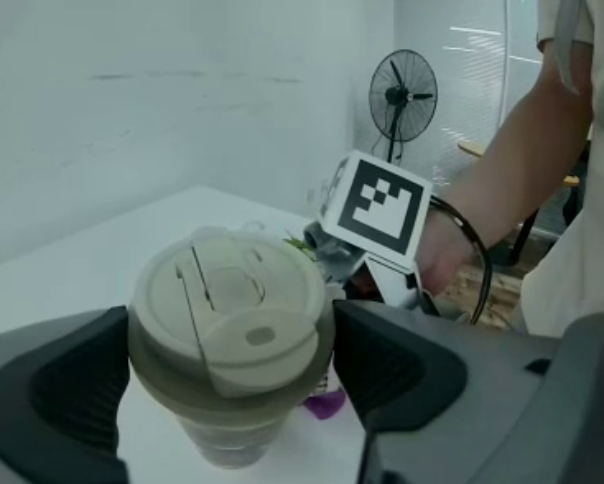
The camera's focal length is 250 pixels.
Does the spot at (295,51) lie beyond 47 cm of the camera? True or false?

True.

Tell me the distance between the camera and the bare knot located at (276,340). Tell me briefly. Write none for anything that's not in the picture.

none

